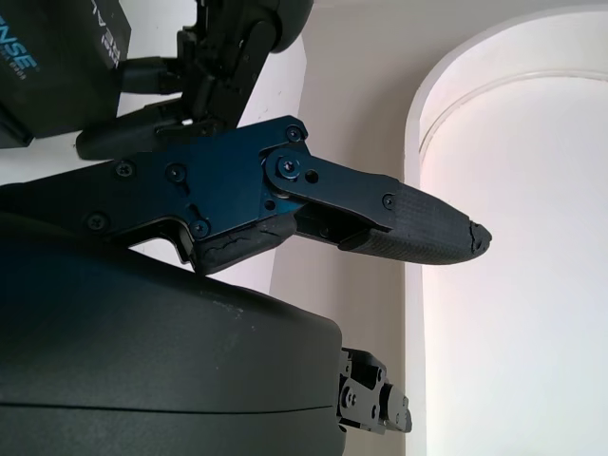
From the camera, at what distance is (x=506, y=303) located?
0.609 metres

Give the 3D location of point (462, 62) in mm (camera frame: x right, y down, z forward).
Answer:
(272, -302, 673)

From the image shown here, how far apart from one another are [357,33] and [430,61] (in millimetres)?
208

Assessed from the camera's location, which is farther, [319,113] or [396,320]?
[319,113]

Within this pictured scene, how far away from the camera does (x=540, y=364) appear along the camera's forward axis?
0.566m

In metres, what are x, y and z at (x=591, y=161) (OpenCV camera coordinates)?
(0.481, -0.117, 0.636)

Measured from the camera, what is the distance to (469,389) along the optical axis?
585mm

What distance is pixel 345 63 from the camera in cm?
88.4

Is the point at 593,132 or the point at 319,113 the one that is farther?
the point at 319,113

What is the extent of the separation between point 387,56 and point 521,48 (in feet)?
0.928

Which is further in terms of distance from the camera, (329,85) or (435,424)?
(329,85)

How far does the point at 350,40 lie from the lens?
904 mm

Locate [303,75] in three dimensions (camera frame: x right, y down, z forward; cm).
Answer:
(-2.1, -37.6, 91.3)

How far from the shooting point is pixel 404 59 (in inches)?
32.66

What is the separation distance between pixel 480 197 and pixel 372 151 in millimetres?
231

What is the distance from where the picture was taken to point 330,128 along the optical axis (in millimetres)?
834

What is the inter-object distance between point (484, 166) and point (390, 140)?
0.622ft

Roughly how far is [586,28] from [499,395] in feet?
2.015

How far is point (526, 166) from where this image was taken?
26.42 inches

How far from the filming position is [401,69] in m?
0.823

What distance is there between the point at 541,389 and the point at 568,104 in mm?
502
